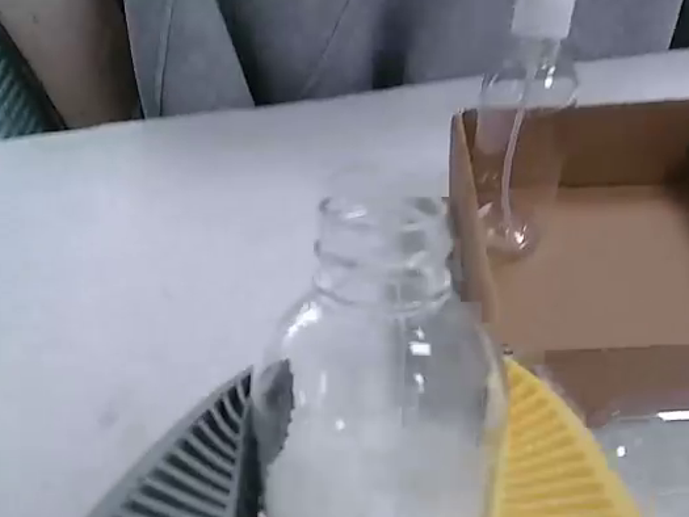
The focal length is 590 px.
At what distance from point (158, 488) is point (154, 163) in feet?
1.408

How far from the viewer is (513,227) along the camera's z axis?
0.348 m

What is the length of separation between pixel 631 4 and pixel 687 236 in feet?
0.646

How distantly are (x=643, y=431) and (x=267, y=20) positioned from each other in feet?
1.221

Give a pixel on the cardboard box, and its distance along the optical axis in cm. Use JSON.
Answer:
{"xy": [617, 267], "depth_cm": 34.4}

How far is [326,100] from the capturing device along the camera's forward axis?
0.532m

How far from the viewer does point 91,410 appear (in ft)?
0.965

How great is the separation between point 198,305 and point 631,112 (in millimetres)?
279

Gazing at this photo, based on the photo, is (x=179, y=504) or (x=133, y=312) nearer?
(x=179, y=504)

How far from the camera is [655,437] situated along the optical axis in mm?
246

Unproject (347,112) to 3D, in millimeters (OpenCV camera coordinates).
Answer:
(2, -124, 508)

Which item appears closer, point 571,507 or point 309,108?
point 571,507

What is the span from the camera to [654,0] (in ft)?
1.448

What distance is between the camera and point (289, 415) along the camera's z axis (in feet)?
0.311

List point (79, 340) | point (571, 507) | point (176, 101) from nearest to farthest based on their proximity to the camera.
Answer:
point (571, 507) < point (79, 340) < point (176, 101)

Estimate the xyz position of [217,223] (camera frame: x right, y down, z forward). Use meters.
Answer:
(-0.088, -0.024, 0.412)

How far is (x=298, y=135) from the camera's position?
49.2cm

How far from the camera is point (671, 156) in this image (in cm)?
37.0
